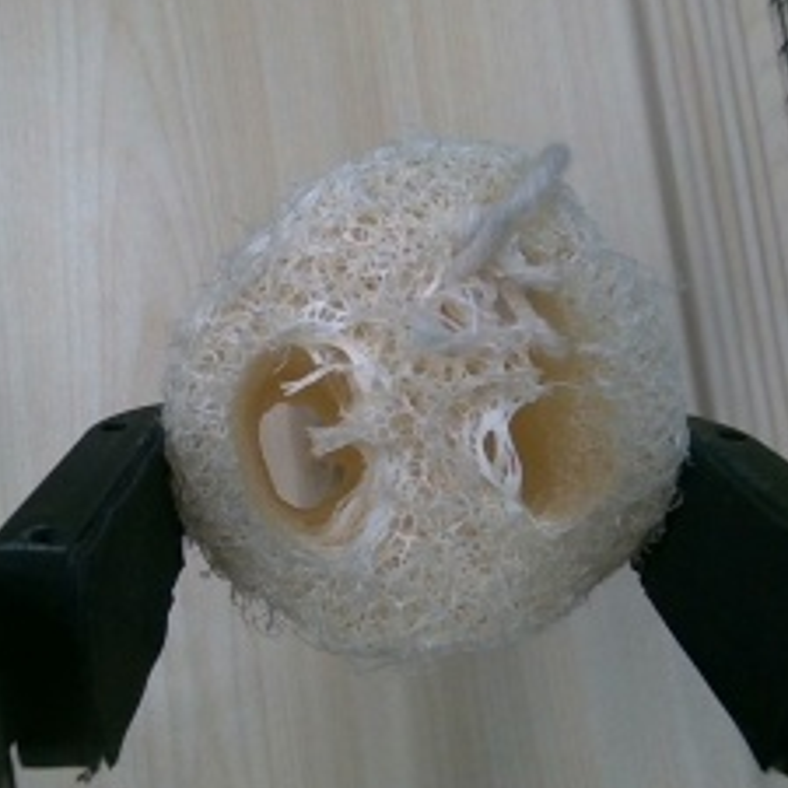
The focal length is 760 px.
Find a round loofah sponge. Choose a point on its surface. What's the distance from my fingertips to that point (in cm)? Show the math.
Where the fingertips would meet: pixel (395, 443), depth ≈ 11.2 cm
Round loofah sponge: pixel (425, 411), depth ≈ 8.1 cm
Forward = object depth - fingertip depth = 8.1 - 11.2 = -3.1 cm
Right of the fingertips ≈ 0.1 cm
Down from the fingertips ≈ -0.5 cm
Straight-line distance = √(forward² + right² + down²) = √((-3.1)² + 0.1² + (-0.5)²) = 3.1 cm
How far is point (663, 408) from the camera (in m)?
0.084
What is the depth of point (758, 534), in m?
0.075
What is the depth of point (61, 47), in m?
0.205
